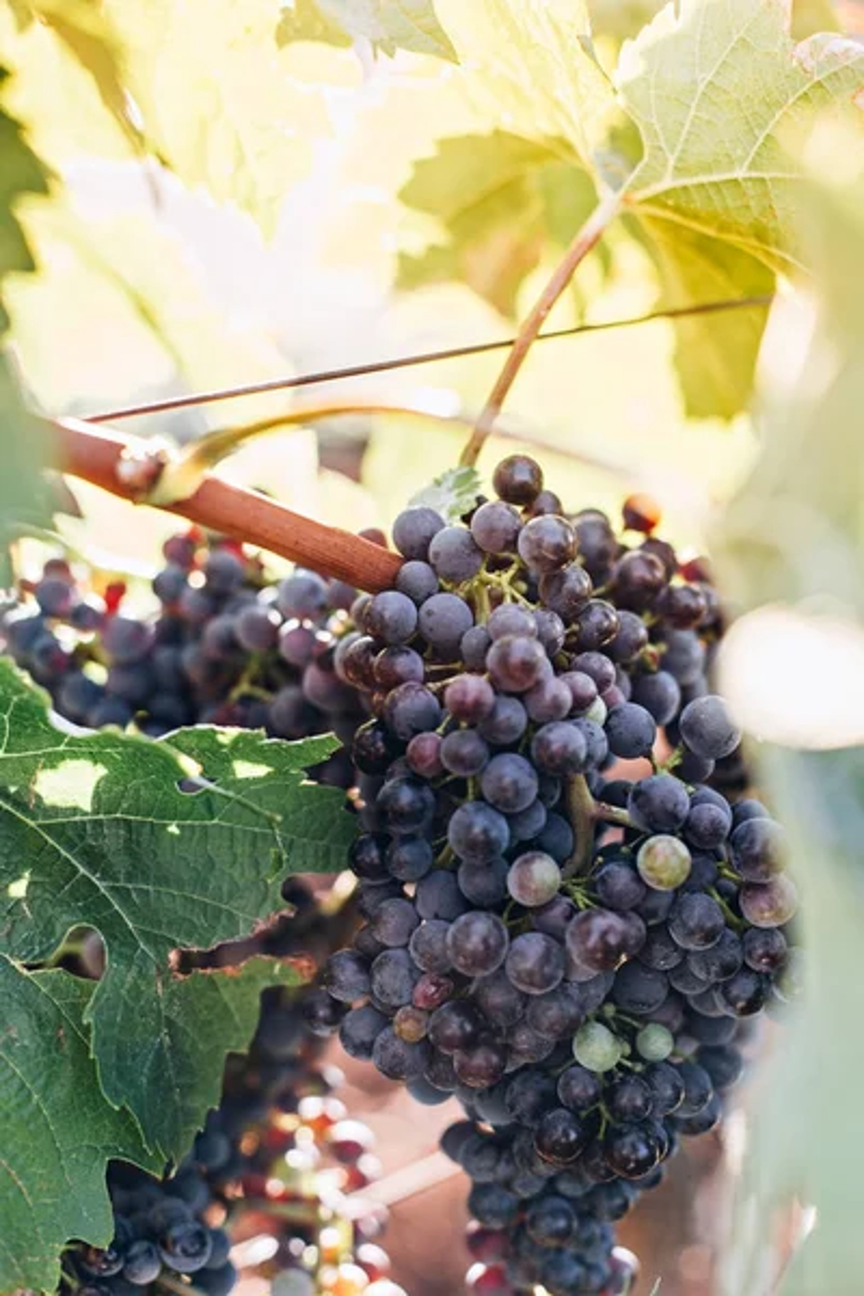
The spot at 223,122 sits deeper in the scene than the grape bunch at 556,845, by 8.9cm.
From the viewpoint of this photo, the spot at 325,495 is 66.4cm away.
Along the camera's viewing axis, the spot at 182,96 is 56.8cm out.
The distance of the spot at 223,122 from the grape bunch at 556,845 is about 22.7cm.
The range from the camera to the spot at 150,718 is 59.3cm.
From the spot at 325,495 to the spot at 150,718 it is 10.9cm.
